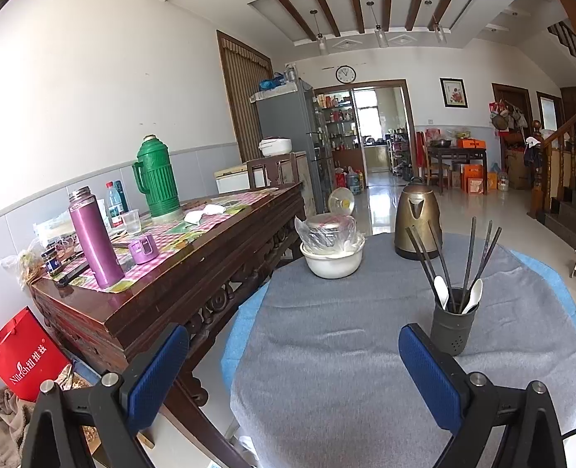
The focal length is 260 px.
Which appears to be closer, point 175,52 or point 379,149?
point 175,52

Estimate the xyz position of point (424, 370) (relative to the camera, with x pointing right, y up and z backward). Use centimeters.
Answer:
(5.3, -5.2, -7.8)

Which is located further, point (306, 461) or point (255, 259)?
point (255, 259)

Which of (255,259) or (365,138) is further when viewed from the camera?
(365,138)

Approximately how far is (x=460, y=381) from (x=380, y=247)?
70.5cm

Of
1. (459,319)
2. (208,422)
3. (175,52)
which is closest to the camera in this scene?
(459,319)

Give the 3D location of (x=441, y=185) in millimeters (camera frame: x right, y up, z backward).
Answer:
(2245, 757, -3228)

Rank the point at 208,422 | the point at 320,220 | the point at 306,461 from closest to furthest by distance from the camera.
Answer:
the point at 306,461, the point at 208,422, the point at 320,220

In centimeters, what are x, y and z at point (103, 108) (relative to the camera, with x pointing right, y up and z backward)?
(-98.4, 69.3, -97.7)

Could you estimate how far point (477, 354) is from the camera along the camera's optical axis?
0.29m

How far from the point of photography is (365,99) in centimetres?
369.6

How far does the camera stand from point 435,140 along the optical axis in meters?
3.16

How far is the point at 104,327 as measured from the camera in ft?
0.84

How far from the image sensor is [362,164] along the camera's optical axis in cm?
396.2

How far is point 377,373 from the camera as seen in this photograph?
0.33 m

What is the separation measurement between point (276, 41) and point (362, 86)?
61.28 inches

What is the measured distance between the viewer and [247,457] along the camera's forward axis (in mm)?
545

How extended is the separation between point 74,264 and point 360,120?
4.30m

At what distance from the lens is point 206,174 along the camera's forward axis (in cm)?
187.6

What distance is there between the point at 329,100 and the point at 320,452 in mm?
4402

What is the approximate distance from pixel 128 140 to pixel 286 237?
109.2 centimetres

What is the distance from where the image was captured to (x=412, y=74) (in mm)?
3137

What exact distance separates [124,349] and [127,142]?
1.30 metres
